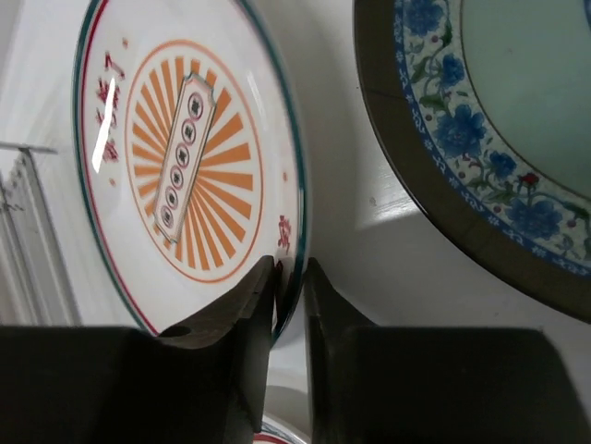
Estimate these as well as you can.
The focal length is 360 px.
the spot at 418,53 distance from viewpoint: 0.100 m.
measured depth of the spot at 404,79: 0.102 m.
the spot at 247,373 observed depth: 0.076 m.
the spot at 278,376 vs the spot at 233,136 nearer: The spot at 233,136.
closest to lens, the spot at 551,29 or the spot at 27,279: The spot at 551,29.
